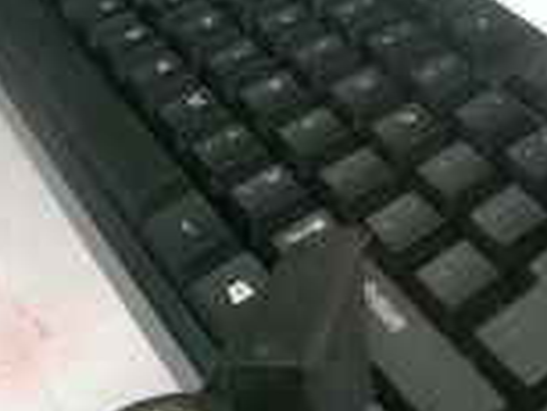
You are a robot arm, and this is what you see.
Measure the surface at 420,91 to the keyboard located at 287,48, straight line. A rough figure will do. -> 4 cm.
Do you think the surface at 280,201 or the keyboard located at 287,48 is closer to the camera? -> The surface at 280,201.
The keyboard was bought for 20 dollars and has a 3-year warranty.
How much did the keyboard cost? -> The keyboard cost 20 dollars.
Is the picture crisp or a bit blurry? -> A bit blurry
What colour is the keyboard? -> The keyboard is black.
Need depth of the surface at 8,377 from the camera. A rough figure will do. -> 19 cm.
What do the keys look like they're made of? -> Plastic
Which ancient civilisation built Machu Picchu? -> The Inca
